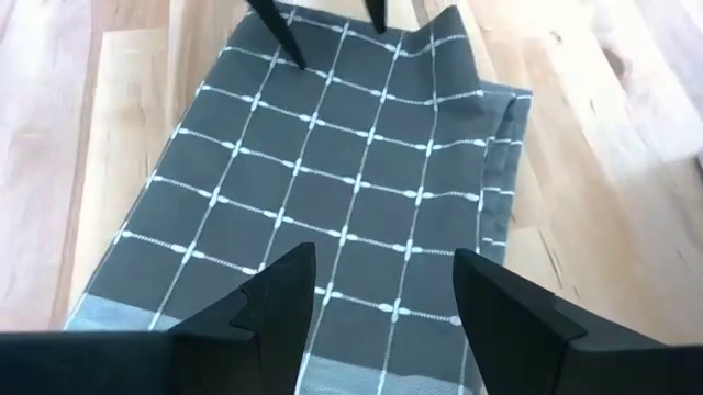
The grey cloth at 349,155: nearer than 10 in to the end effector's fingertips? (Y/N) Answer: Y.
